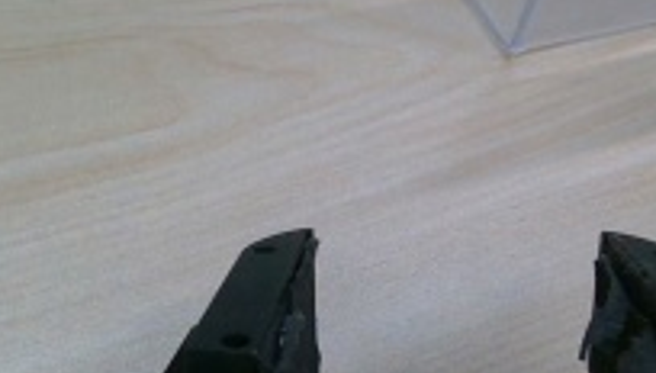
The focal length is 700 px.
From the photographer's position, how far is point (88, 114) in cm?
16.5

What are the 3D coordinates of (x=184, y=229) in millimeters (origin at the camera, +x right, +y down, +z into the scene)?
(-29, 9, 148)

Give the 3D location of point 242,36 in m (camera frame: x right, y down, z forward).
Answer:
(-0.021, -0.037, 0.183)

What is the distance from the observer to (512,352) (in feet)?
0.445

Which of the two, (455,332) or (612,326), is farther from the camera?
(455,332)

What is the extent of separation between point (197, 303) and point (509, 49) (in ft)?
0.338

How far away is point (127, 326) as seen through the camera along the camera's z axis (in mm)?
135

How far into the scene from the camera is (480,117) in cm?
17.2

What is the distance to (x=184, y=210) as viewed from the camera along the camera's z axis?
0.496 feet

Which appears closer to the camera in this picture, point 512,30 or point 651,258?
point 651,258

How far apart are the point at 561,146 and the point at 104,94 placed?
109 millimetres

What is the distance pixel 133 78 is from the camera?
17.2cm

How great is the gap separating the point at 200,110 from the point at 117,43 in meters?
0.030

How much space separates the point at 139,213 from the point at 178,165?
1.4cm

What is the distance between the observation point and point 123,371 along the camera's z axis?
130 millimetres

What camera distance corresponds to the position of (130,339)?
0.134 meters

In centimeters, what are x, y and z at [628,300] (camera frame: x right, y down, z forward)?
(4.0, 1.5, 8.8)

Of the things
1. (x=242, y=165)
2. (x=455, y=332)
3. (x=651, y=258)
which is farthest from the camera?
(x=242, y=165)

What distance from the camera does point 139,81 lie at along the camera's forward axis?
171 mm

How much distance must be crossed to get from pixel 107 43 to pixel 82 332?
7.6 cm

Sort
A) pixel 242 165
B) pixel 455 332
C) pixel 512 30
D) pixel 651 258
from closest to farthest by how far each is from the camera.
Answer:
pixel 651 258 → pixel 455 332 → pixel 242 165 → pixel 512 30

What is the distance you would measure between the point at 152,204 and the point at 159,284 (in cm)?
1.9

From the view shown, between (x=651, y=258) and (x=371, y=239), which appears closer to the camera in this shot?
(x=651, y=258)
